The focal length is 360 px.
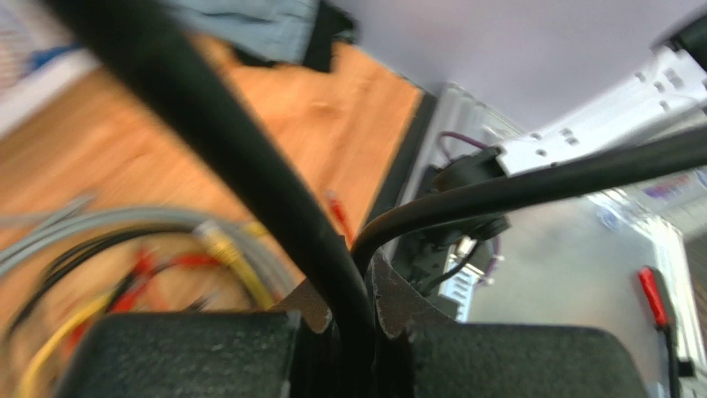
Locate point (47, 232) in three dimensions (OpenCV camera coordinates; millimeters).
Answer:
(-262, 25, 298)

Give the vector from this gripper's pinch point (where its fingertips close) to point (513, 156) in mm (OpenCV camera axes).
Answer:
(152, -63, 198)

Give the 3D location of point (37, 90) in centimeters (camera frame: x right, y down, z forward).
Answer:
(-24.3, -8.4, 26.9)

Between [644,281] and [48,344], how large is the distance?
796 mm

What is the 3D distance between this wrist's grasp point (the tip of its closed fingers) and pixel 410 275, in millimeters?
295

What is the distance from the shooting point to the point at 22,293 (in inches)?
11.34

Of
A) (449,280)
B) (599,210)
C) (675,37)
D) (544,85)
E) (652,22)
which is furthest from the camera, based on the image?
(599,210)

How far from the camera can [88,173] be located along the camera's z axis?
346 mm

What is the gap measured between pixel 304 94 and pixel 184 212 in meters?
0.24

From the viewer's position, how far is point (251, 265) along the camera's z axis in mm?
362

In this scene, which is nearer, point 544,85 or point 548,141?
point 548,141

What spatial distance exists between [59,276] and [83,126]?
15.6 centimetres

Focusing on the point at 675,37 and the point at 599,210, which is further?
the point at 599,210

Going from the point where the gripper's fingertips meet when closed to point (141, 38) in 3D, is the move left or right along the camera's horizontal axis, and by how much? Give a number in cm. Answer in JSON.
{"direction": "left", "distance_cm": 1.9}

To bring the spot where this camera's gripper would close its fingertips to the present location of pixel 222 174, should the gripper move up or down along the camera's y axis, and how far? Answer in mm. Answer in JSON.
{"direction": "up", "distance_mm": 22}

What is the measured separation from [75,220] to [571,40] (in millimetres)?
674

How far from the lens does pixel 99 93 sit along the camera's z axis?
0.39m

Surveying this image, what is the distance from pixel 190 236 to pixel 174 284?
0.163 feet

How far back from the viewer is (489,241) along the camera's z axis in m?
0.51

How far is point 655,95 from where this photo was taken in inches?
12.86

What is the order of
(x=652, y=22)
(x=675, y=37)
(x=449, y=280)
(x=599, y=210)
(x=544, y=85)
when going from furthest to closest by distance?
1. (x=599, y=210)
2. (x=544, y=85)
3. (x=652, y=22)
4. (x=449, y=280)
5. (x=675, y=37)

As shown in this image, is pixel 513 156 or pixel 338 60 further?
pixel 338 60

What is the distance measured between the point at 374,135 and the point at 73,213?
0.36 meters

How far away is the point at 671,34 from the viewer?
0.33 m

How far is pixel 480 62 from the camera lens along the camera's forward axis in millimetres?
616

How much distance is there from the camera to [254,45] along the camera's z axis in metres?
0.47

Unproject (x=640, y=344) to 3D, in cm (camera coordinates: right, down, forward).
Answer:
(43.7, 21.9, 54.8)
